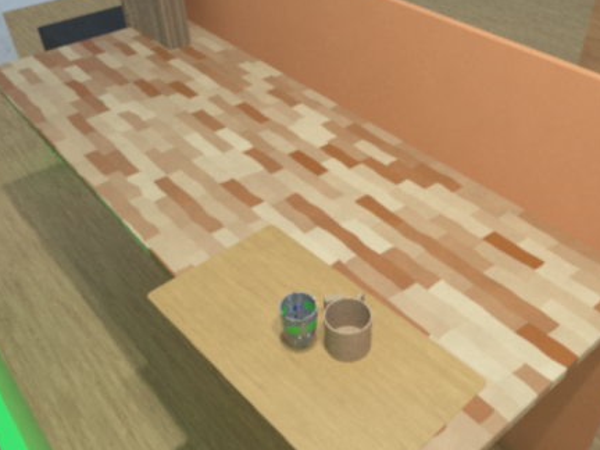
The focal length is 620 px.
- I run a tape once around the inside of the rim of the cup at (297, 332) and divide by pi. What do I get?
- roughly 6.1 cm
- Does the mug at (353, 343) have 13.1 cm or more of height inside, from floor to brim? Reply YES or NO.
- NO
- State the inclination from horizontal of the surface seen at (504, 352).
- roughly 0°
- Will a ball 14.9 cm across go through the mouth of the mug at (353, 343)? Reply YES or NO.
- NO
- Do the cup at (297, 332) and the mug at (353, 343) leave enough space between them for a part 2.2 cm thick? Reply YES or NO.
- NO
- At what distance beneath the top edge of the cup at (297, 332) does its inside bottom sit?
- roughly 8.7 cm
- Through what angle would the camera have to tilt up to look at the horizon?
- roughly 40°
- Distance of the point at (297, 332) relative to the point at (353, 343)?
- roughly 9.6 cm
